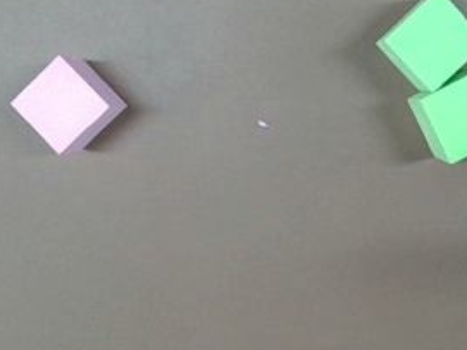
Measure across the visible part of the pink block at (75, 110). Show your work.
Real size ≈ 6.6 cm
Endpoints: (39, 74), (97, 133)
Size in the image = √((97 - 39)² + (133 - 74)²) = 83 px
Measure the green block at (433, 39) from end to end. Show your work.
Real size ≈ 6.7 cm
Endpoints: (401, 71), (461, 14)
Size in the image = √((461 - 401)² + (71 - 14)²) = 83 px
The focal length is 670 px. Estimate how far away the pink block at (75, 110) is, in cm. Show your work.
Distance from the camera = focal length × real size / size in the image = 670 × 6.6 / 83 = 53.3 cm
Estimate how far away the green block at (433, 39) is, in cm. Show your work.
Distance from the camera = focal length × real size / size in the image = 670 × 6.7 / 83 = 54.1 cm
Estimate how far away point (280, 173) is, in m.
0.625
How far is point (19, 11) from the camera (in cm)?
61.0
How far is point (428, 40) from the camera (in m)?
0.547
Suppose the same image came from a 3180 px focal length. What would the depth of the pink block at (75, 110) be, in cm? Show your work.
Distance from the camera = focal length × real size / size in the image = 3180 × 6.6 / 83 = 252.9 cm
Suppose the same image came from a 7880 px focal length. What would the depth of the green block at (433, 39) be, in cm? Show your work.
Distance from the camera = focal length × real size / size in the image = 7880 × 6.7 / 83 = 636.1 cm
